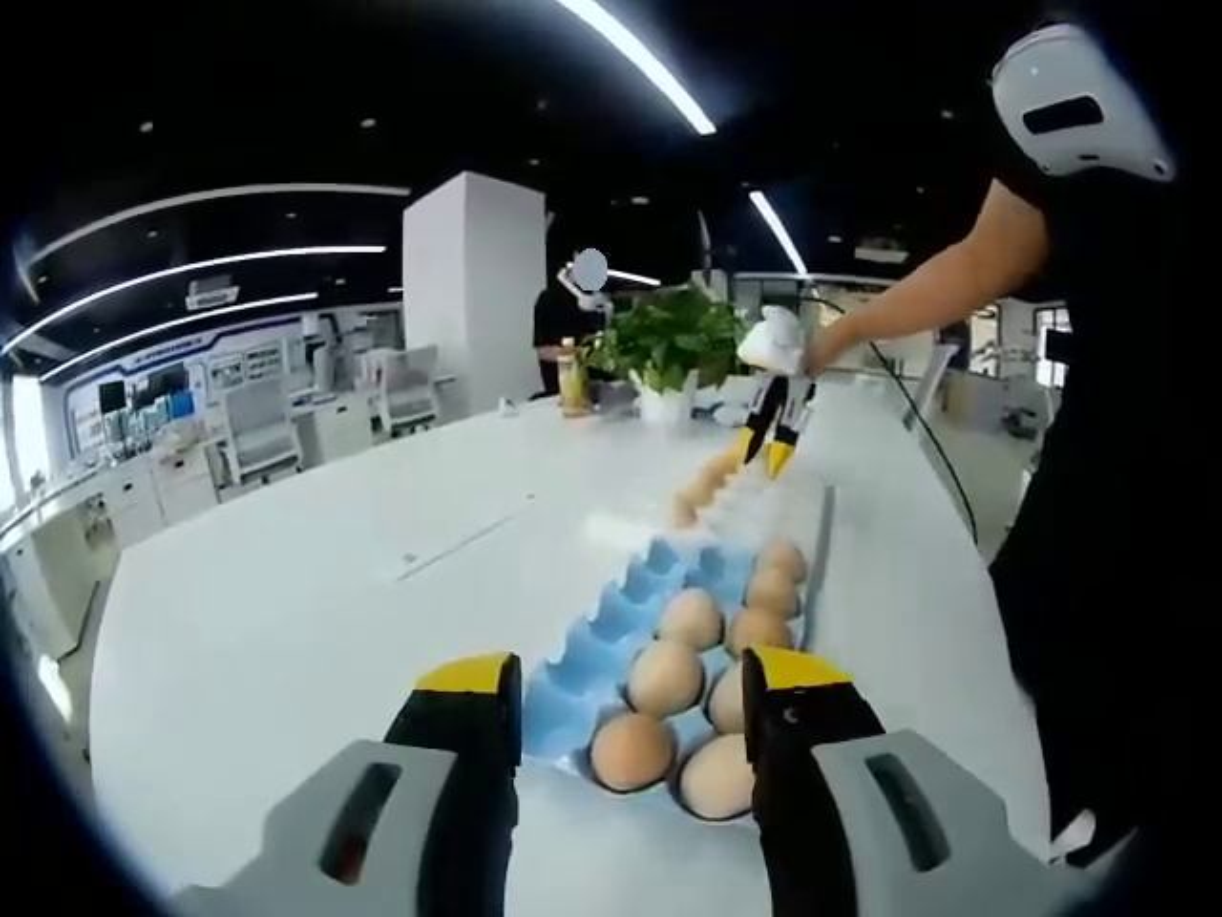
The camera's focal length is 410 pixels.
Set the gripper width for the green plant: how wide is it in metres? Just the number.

0.300

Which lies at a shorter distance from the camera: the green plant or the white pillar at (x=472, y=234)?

green plant

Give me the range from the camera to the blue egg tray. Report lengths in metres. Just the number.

0.211

